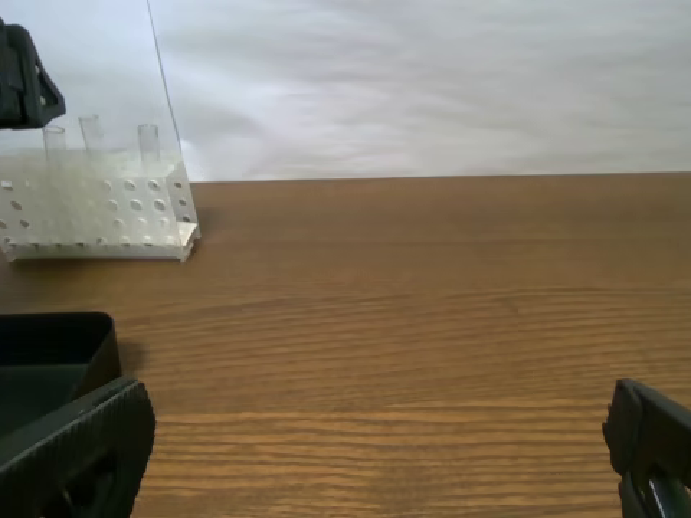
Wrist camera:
The distance between the camera and the rack located at column 85, row 209 comes out to 44.9 centimetres.
Of the surface at column 457, row 478 and the surface at column 94, row 265, the one in front from the camera's view is the surface at column 457, row 478.
The depth of the surface at column 588, row 376 minus the depth of the surface at column 33, row 479 comes out to 25.0 centimetres.
The distance between the lens and the surface at column 477, row 33 is 53.1 centimetres.
The distance between the camera and the surface at column 559, row 197 comes out to 56.4 centimetres.
